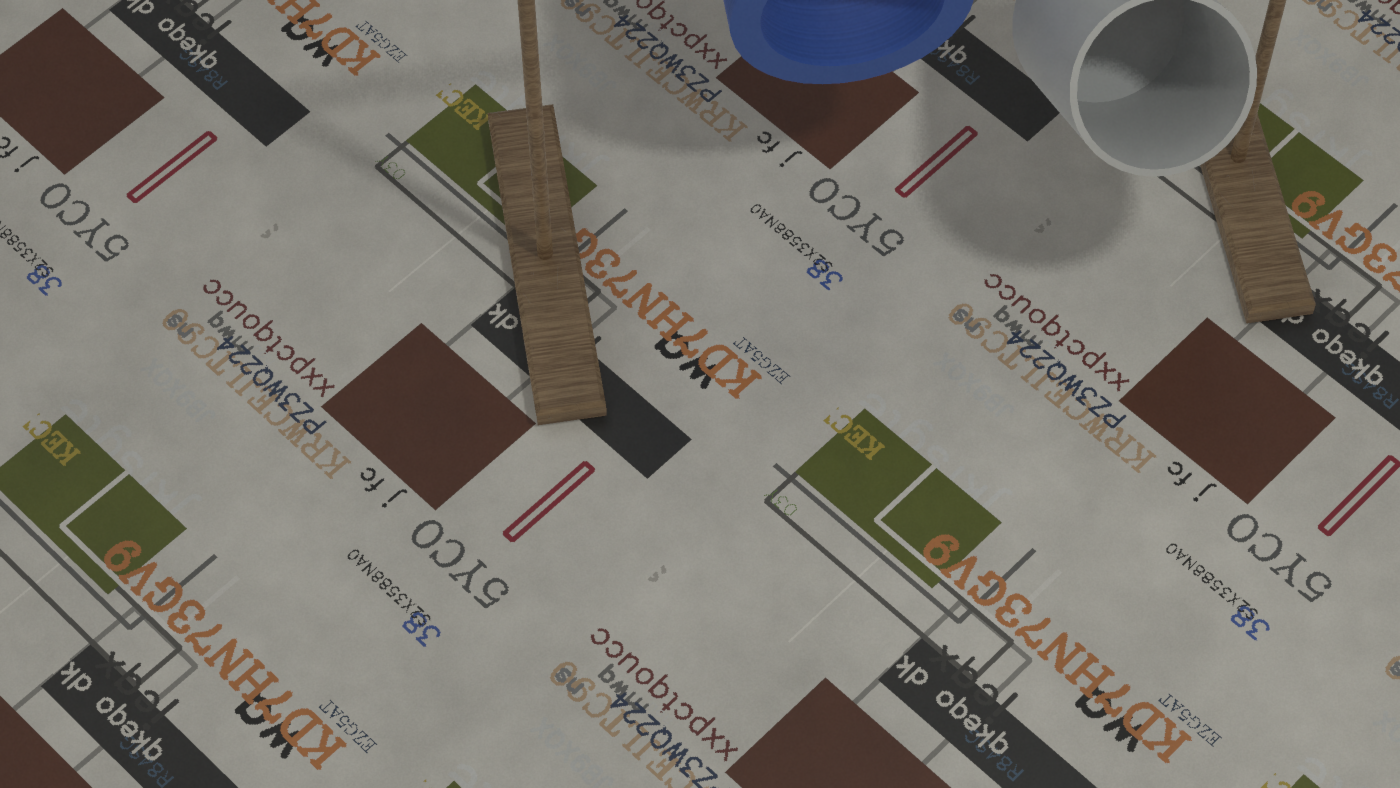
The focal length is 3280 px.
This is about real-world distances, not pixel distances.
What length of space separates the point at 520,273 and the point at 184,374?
0.153 meters

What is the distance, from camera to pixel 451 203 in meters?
1.472

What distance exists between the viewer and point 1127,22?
1388 mm

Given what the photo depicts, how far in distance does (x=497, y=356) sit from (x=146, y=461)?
6.21 inches

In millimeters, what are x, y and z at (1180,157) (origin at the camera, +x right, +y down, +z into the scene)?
(194, -95, 1324)

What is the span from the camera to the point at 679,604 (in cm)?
137.2

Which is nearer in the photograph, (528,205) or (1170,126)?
(1170,126)

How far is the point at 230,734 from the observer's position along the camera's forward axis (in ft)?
4.405

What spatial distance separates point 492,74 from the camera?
1508 mm

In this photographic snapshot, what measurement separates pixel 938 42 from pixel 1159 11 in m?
0.103

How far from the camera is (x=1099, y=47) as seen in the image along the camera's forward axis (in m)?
1.391

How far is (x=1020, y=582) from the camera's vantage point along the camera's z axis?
4.519 feet

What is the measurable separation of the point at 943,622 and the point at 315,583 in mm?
264

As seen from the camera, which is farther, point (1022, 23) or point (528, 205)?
point (528, 205)

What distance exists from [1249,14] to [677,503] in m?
0.370

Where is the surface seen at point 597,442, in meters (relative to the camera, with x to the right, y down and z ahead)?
(-0.044, 0.021, 1.411)

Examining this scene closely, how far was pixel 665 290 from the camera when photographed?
1.449 m

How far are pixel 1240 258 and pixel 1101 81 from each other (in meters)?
0.110

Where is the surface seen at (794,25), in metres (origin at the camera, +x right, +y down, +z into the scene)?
(0.039, -0.153, 1.362)

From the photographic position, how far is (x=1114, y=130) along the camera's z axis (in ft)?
4.469
